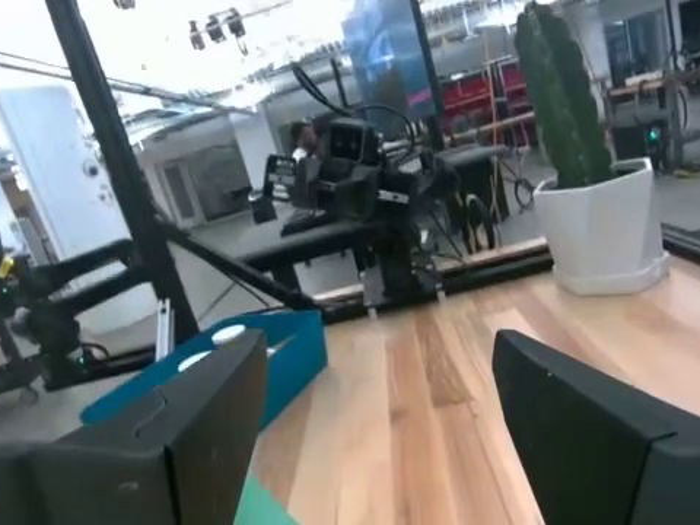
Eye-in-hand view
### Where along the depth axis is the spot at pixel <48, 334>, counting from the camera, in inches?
31.2 in

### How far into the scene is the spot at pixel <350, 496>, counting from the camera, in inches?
14.9 in

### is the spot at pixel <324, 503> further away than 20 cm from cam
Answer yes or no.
yes

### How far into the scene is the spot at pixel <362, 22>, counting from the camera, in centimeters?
142.6 cm

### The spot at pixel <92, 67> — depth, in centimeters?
65.7 cm

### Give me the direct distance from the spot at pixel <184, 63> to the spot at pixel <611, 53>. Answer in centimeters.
438.1 cm

